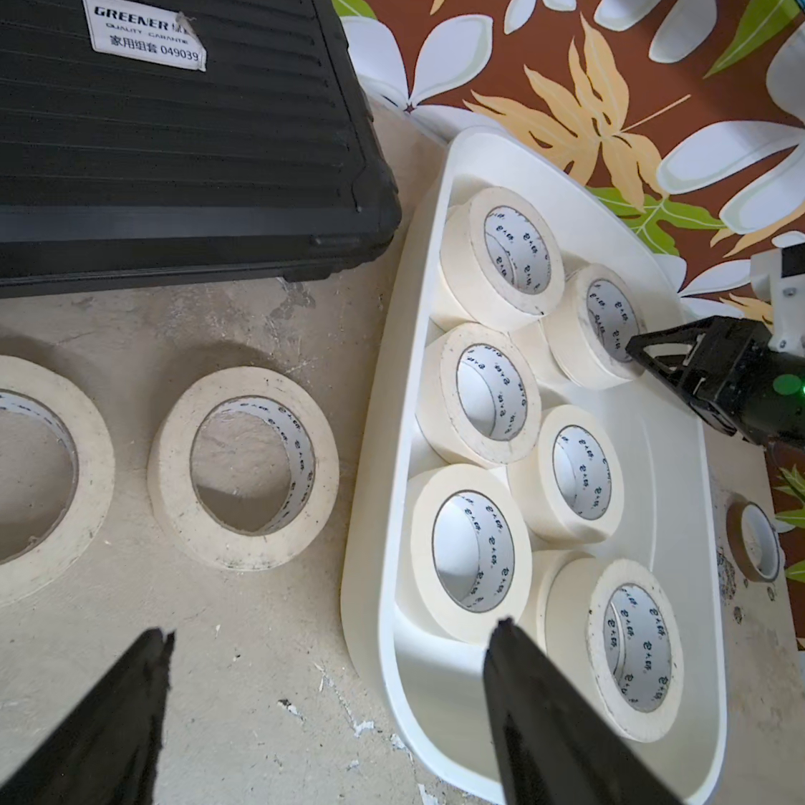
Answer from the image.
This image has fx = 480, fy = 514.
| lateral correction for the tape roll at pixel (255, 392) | Left |
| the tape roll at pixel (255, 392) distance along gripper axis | 20.9 centimetres |
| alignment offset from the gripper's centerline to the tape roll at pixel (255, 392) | 5.3 centimetres left; 5.5 centimetres down |
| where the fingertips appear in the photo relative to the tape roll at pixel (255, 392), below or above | Below |
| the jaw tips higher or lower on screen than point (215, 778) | Higher |
